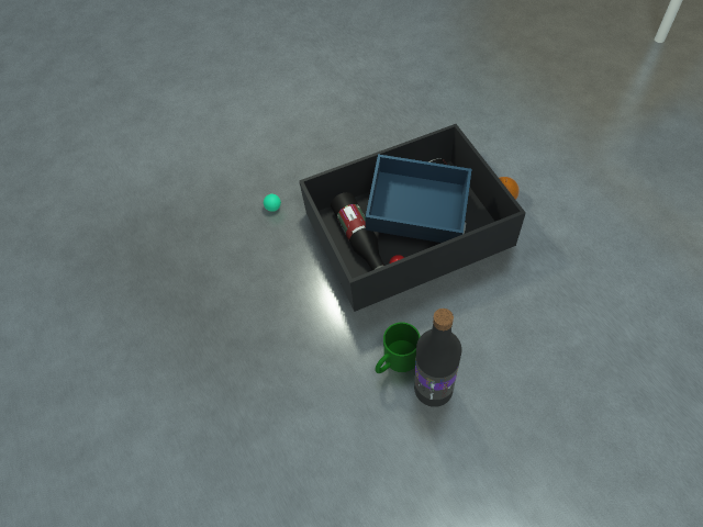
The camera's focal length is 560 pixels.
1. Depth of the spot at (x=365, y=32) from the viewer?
The spot at (x=365, y=32) sits about 1.74 m away.
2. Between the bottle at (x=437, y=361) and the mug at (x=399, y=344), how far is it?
It comes to 0.24 m.
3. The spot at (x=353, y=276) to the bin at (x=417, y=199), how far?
Just about 0.23 m.
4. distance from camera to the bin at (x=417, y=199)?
1.26 m, roughly.
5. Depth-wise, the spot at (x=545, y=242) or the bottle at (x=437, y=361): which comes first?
The bottle at (x=437, y=361) is closest.
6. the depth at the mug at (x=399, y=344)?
The camera is 1.15 m from the mug at (x=399, y=344).
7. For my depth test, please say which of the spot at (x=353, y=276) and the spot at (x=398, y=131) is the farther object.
The spot at (x=398, y=131) is further.
